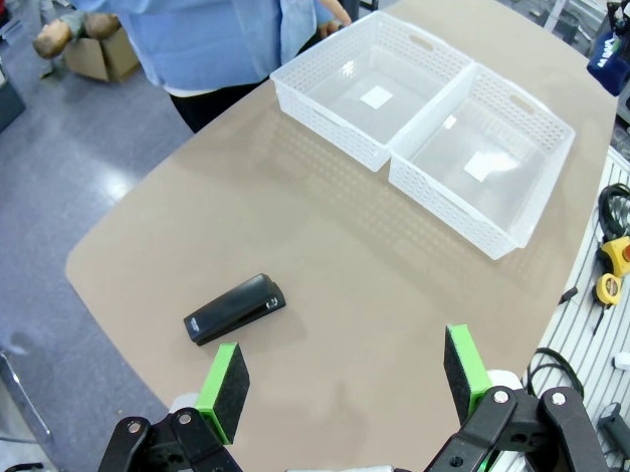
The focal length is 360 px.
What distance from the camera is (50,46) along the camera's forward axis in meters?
1.56

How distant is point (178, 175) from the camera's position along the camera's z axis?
52.1 cm

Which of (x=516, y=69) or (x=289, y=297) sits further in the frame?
(x=516, y=69)

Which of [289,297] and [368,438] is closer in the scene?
[368,438]

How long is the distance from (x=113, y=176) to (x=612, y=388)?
206.8cm

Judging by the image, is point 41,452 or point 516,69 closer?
point 516,69

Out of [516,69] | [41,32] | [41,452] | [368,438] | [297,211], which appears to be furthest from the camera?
[41,32]

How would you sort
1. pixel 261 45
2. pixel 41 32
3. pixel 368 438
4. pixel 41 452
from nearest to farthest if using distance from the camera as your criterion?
1. pixel 368 438
2. pixel 261 45
3. pixel 41 452
4. pixel 41 32

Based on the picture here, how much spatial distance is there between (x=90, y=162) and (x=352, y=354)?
6.100ft

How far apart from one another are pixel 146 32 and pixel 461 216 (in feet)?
1.86

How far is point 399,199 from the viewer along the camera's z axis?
0.51 metres

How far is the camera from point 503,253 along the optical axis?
0.44 m

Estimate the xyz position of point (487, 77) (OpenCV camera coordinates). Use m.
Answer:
(0.301, -0.277, 0.549)

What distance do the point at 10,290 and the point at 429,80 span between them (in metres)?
2.01

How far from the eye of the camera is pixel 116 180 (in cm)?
163.8

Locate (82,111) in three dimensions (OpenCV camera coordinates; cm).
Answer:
(-143.3, -77.1, 185.5)

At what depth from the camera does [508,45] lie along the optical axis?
2.306ft

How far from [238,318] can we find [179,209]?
19.7 centimetres

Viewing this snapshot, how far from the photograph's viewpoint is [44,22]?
2252 millimetres

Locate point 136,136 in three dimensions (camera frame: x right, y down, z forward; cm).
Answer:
(-95.2, -53.5, 174.3)

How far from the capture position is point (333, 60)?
59.0 cm

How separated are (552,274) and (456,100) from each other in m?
0.33

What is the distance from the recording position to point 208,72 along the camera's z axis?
0.61 meters
